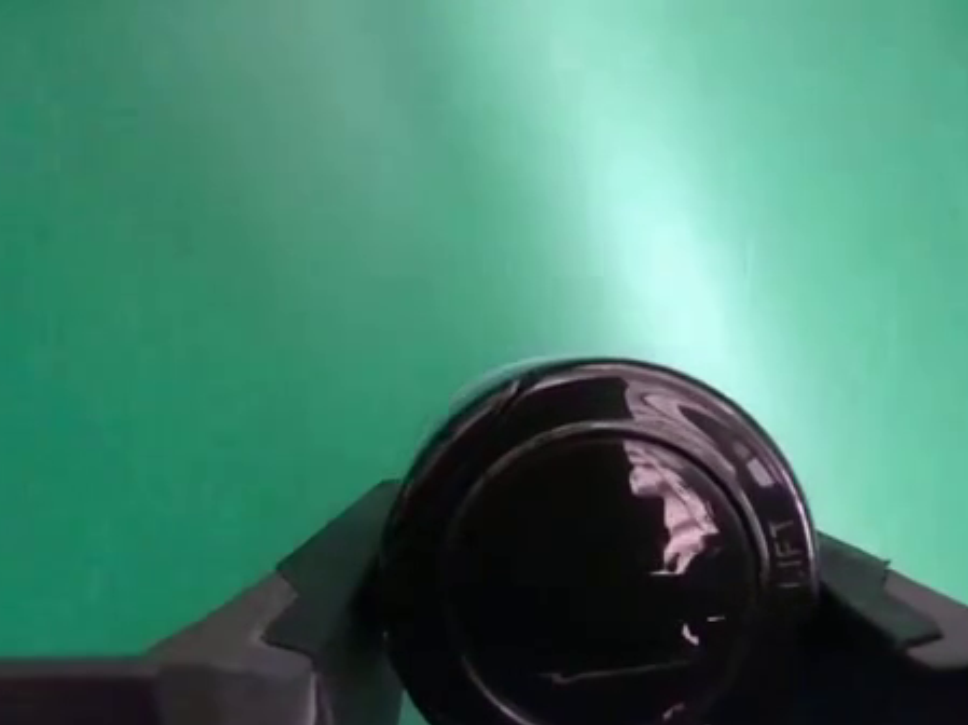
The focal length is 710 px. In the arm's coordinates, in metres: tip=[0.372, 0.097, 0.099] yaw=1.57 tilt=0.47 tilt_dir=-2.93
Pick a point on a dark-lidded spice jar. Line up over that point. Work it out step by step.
Dark-lidded spice jar: at (596, 566)
Spot straight below the gripper: (559, 513)
Error right in the picture ≈ 0.004 m
Error up in the picture ≈ -0.003 m
Picture right, in the arm's axes = (cos(yaw), sin(yaw)) = (cos(1.57), sin(1.57)) = (0.001, 1.000)
Picture up, in the arm's axes = (-sin(yaw), cos(yaw)) = (-1.000, 0.001)
Move = error right × picture right + error up × picture up = 0.004 × (0.001, 1.000) + (-0.003) × (-1.000, 0.001) = (0.003, 0.004) m
New position = tip + move = (0.372, 0.097) + (0.003, 0.004) = (0.375, 0.101) m
Distance to move = √(0.003² + 0.004²) = 0.005 m
Lined up to begin with (within 0.02 m)? 0.005 < 0.02, so yes
